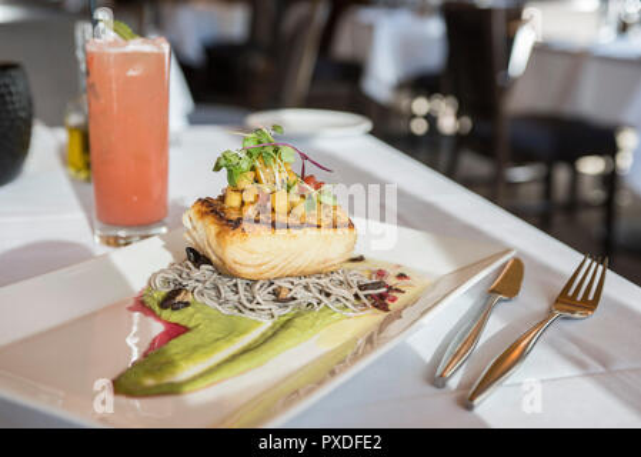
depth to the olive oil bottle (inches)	37
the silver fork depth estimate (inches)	23
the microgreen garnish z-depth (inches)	26
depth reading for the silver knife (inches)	23
